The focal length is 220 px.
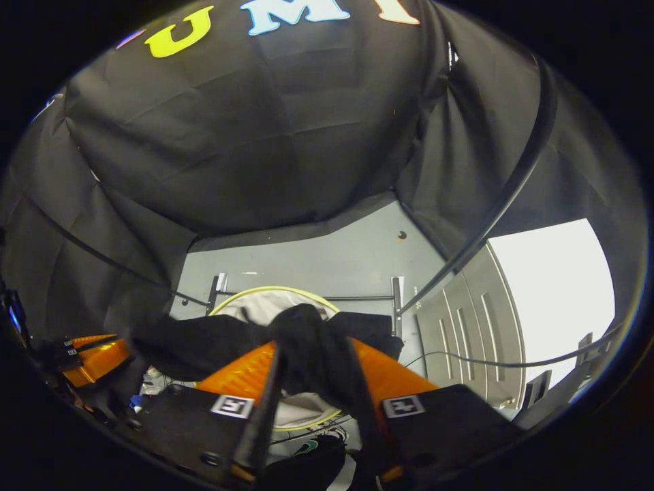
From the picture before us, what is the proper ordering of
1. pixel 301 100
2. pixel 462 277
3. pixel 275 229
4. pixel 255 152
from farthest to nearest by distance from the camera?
pixel 275 229
pixel 255 152
pixel 301 100
pixel 462 277

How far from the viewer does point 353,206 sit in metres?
1.140

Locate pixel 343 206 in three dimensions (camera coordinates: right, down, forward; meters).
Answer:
(0.085, -0.219, 1.084)

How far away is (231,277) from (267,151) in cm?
72.5

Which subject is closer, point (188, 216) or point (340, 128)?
point (340, 128)

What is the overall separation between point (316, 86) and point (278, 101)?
140mm

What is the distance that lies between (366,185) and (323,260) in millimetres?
463

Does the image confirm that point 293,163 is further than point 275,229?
No

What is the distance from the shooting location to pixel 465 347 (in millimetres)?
365

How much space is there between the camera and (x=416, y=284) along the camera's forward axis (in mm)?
876

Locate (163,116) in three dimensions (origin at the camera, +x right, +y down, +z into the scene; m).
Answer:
(-0.573, -0.529, 0.476)

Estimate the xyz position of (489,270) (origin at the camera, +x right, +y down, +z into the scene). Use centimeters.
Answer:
(28.5, 4.7, 30.4)

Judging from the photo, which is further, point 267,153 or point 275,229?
point 275,229

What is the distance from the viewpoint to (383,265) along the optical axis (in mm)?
963

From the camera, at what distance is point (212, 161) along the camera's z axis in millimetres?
689

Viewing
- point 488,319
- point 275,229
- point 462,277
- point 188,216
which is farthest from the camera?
point 275,229

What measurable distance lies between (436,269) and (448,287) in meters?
0.475

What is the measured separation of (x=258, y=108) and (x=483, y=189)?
2.948ft

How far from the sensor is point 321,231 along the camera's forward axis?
3.645 feet

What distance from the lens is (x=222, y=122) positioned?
580mm

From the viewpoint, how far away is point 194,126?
21.91 inches

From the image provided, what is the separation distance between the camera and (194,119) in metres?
0.537

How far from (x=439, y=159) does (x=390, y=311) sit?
777mm
